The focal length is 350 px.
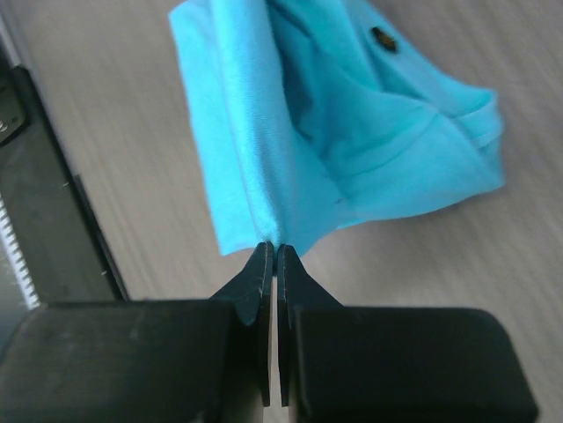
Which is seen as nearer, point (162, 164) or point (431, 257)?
point (431, 257)

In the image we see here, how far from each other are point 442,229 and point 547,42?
0.456ft

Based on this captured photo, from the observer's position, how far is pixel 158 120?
33.1 cm

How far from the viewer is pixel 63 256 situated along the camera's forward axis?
38.0 cm

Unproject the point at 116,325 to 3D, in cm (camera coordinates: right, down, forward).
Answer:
(-1.6, 1.1, 3.3)

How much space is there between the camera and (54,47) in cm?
37.2

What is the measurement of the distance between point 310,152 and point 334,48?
0.246ft

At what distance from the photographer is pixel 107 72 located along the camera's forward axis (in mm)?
349

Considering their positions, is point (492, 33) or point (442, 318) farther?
point (492, 33)

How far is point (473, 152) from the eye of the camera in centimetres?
22.4

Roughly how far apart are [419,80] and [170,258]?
0.264 metres

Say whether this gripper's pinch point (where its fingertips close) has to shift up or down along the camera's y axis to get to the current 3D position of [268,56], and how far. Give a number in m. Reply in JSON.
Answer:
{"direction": "up", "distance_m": 0.091}

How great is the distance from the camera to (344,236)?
0.276 metres

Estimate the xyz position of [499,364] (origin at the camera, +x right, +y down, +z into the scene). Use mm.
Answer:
(20, 14, 31)

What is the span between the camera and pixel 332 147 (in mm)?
259

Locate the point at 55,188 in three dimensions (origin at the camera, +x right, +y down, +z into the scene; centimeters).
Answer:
(-25.3, -2.6, 38.0)

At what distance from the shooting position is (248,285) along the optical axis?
9.6cm

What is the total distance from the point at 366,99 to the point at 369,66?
22mm

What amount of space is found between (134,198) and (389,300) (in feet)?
0.849

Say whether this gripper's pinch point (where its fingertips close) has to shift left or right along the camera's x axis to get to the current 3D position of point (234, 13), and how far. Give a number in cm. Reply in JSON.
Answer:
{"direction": "left", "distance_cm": 2.0}

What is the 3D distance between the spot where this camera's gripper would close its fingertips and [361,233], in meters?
0.138

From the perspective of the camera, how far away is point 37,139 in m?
0.385

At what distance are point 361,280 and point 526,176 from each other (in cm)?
13.6

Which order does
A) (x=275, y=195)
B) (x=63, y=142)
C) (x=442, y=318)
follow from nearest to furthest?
(x=442, y=318) < (x=275, y=195) < (x=63, y=142)

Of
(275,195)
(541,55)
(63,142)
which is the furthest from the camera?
(63,142)

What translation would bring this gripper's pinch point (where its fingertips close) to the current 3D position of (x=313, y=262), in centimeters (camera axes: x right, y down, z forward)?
(2.8, 2.4, 13.6)

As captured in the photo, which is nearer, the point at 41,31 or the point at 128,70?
the point at 128,70
